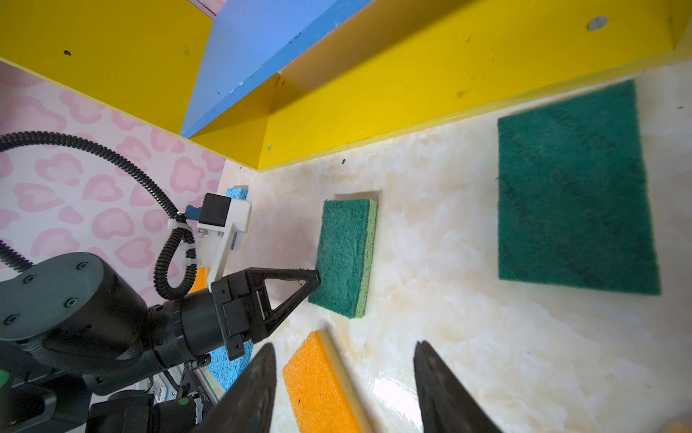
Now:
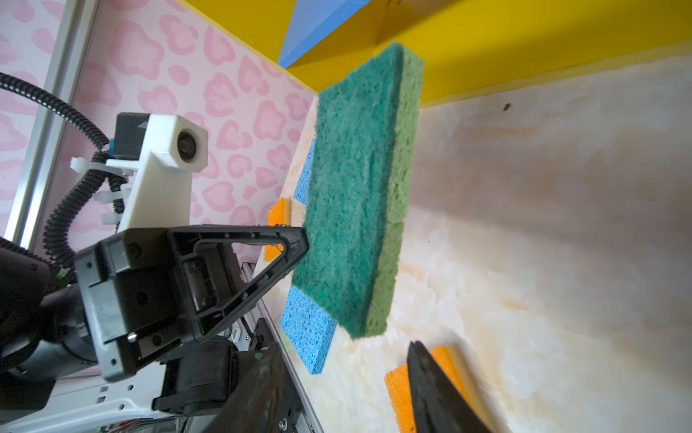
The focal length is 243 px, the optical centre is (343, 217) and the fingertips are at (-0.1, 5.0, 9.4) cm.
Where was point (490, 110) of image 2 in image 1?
[336, 163]
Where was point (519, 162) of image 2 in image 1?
[350, 196]
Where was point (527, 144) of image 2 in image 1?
[353, 184]
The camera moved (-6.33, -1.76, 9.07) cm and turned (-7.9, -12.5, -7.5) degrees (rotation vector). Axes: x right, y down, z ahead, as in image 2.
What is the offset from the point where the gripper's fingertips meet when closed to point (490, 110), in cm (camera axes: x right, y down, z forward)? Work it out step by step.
In image 1: (336, 163)
Lens distortion: small
With the camera's turn undone = (336, 163) rotated by (7.9, 12.5, 7.5) degrees = (400, 128)
Shift in x = 400 − 490 = -90 px
Pixels from centre = 400 − 343 = 57 px
Depth = (focal length × move right − pixels from centre × move ahead) ÷ shift = (243 × (-6.33) − 57 × 9.07) ÷ (-90) = (-1538.19 − 516.99) ÷ (-90) = -2055.18 ÷ (-90) = 22.8 cm
Right of the camera ≈ 13.8 cm
Down from the camera ≈ -9.5 cm
From the fingertips = (right, down, depth) − fingertips = (13.8, -9.5, 22.8) − (-0.1, 5.0, 9.4) = (13.9, -14.5, 13.4) cm
Would the fingertips close on that exact spot? no
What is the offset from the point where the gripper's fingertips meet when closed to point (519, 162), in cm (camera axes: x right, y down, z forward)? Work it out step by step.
In image 1: (350, 196)
Lens distortion: small
With the camera's turn undone = (350, 196) rotated by (7.9, 12.5, 7.5) degrees = (410, 165)
Shift in x = 410 − 519 = -109 px
Pixels from centre = 410 − 343 = 67 px
Depth = (focal length × move right − pixels from centre × move ahead) ÷ shift = (243 × (-6.33) − 67 × 9.07) ÷ (-109) = (-1538.19 − 607.69) ÷ (-109) = -2145.88 ÷ (-109) = 19.7 cm
Right of the camera ≈ 14.3 cm
Down from the camera ≈ -4.2 cm
From the fingertips = (right, down, depth) − fingertips = (14.3, -4.2, 19.7) − (-0.1, 5.0, 9.4) = (14.4, -9.2, 10.3) cm
Would the fingertips close on that exact spot? no
